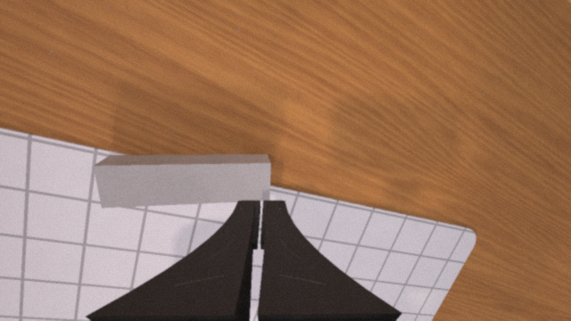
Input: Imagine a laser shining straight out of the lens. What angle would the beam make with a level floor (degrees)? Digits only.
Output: 69
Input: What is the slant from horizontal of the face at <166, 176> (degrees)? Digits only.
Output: 0
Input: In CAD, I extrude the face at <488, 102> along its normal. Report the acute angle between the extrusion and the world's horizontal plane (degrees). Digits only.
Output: 90
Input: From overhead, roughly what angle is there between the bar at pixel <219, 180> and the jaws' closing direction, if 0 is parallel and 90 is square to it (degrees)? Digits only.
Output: 2
